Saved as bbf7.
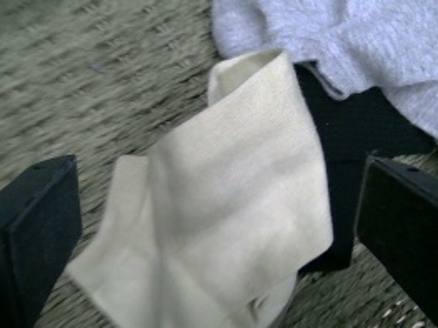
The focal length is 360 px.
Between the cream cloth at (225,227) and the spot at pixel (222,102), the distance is 5cm.
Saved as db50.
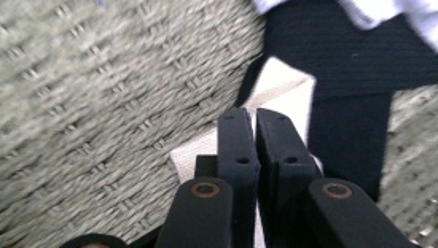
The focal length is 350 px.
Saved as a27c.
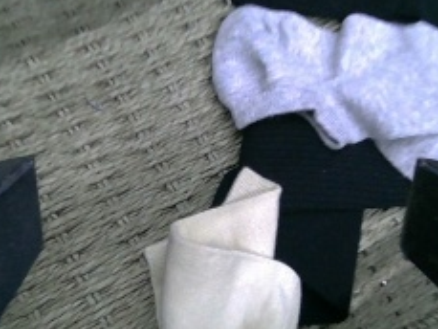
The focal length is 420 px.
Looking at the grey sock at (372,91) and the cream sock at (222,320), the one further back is the grey sock.
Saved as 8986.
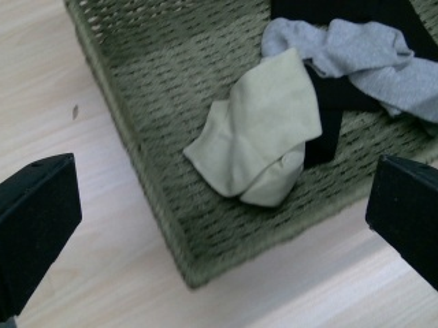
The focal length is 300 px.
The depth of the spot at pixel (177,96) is 30cm.
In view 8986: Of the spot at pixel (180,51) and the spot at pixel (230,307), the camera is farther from the spot at pixel (180,51).
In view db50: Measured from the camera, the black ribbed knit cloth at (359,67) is 16cm away.
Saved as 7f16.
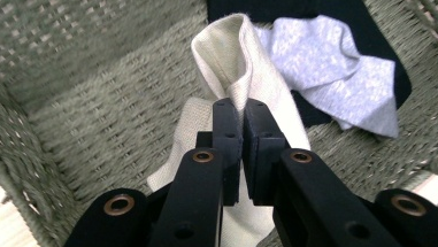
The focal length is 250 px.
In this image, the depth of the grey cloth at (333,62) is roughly 21cm.
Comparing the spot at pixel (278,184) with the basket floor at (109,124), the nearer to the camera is the spot at pixel (278,184).
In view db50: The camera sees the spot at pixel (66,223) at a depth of 15cm.
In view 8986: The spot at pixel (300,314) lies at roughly 25cm from the camera.
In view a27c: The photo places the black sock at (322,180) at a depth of 20cm.
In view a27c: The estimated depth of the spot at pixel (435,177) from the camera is 9cm.
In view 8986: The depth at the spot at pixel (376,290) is 26cm.
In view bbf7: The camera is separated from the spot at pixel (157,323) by 15cm.
